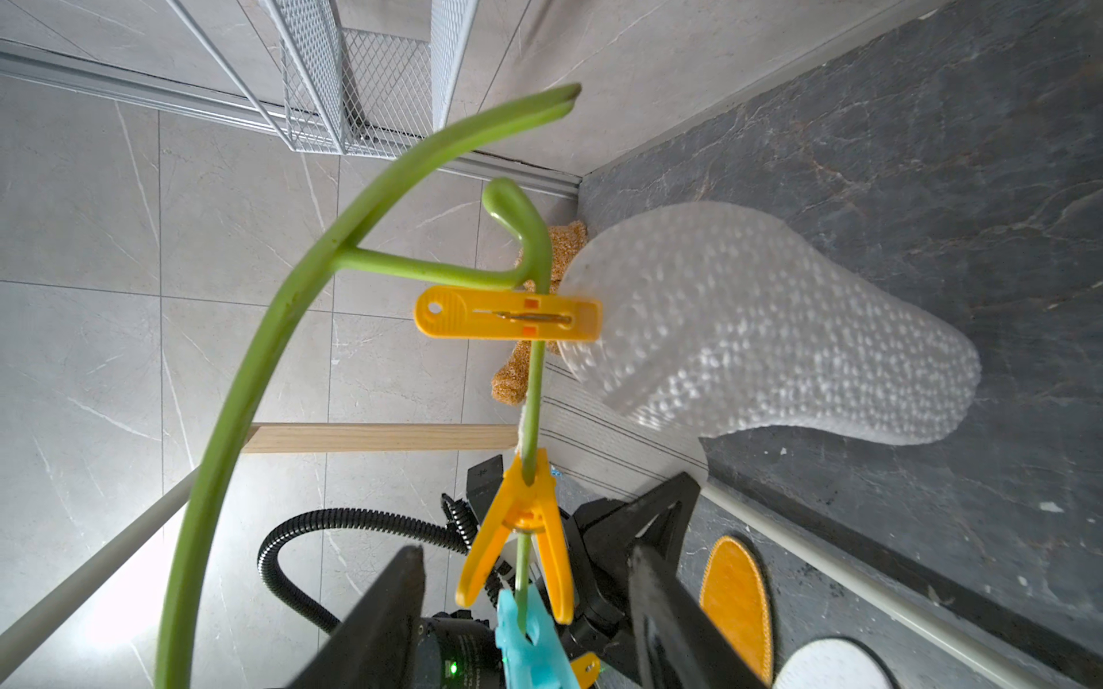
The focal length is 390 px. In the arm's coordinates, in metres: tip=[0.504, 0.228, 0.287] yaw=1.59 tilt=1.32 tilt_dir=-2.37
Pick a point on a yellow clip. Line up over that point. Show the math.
Yellow clip: at (523, 508)
Spot straight below the gripper: (1070, 531)
Offset right in the image ≈ -0.028 m
Offset up in the image ≈ 0.011 m
Image right, in the arm's axes = (cos(yaw), sin(yaw)) = (cos(1.59), sin(1.59)) = (-0.019, 1.000)
Image up, in the arm's axes = (-sin(yaw), cos(yaw)) = (-1.000, -0.019)
Move = offset right · image right + offset up · image up = -0.028 · (-0.019, 1.000) + 0.011 · (-1.000, -0.019) = (-0.010, -0.028) m
New position = tip + move = (0.504, 0.228) + (-0.010, -0.028) = (0.494, 0.200) m
Distance to move = √((-0.010)² + (-0.028)²) = 0.030 m
Already lined up (within 0.02 m)? 0.030 ≥ 0.02, so no
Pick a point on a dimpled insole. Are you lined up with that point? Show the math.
Dimpled insole: at (844, 357)
Spot straight below the gripper: (1070, 531)
Offset right in the image ≈ 0.010 m, ignoring height (the point only appears left of the landing spot because of the viewpoint)
Offset up in the image ≈ 0.061 m
Image right, in the arm's axes = (cos(yaw), sin(yaw)) = (cos(1.59), sin(1.59)) = (-0.019, 1.000)
Image up, in the arm's axes = (-sin(yaw), cos(yaw)) = (-1.000, -0.019)
Move = offset right · image right + offset up · image up = 0.010 · (-0.019, 1.000) + 0.061 · (-1.000, -0.019) = (-0.061, 0.009) m
New position = tip + move = (0.504, 0.228) + (-0.061, 0.009) = (0.443, 0.237) m
Distance to move = √((-0.061)² + 0.009²) = 0.062 m
Lined up (within 0.02 m)? 0.062 ≥ 0.02, so no
